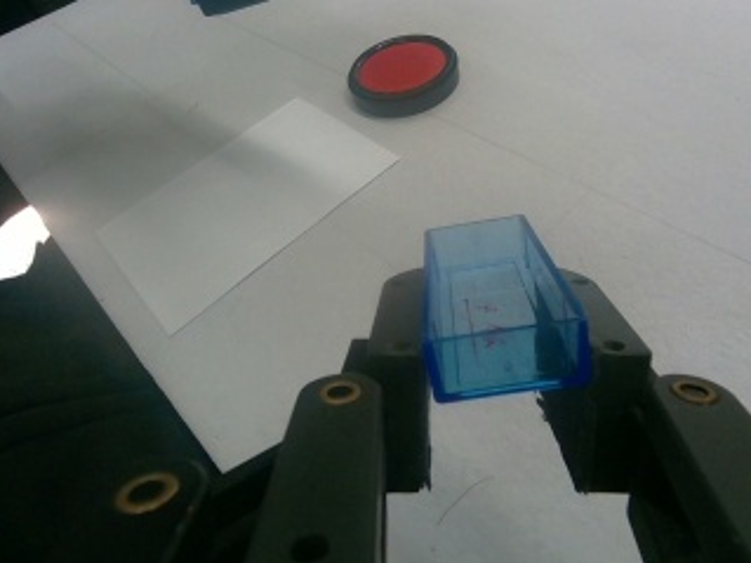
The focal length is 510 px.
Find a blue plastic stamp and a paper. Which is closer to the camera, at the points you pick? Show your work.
Blue plastic stamp: at (504, 321), depth ≈ 8.3 cm
Paper: at (189, 241), depth ≈ 27.2 cm
Compare the depths: 8.3 < 27.2
Answer: blue plastic stamp
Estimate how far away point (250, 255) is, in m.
0.258
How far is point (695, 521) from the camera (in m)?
0.055
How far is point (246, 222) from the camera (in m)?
0.272
